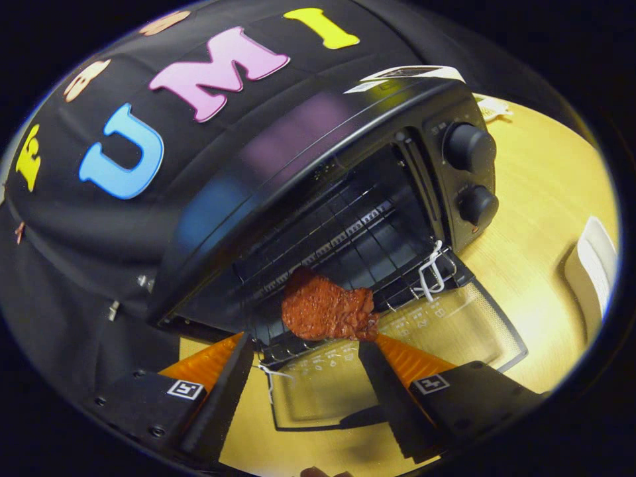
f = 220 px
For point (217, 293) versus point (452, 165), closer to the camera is point (452, 165).
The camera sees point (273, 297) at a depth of 11.1 inches.
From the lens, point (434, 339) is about 6.8 inches away.
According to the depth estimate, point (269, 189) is 4.3 inches from the camera.
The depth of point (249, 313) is 10.0 inches.
